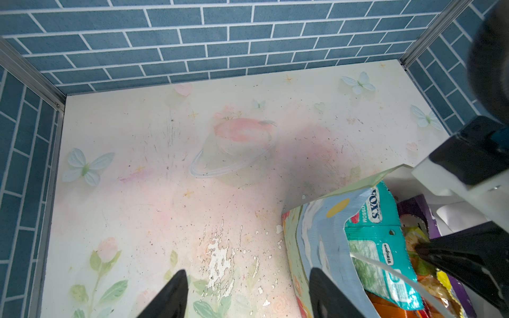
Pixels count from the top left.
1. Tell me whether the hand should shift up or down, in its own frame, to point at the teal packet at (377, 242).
down
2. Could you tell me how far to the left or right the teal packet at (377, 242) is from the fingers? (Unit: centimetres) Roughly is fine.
15 cm to the right
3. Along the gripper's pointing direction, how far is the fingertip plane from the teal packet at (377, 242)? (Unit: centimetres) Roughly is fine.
9 cm
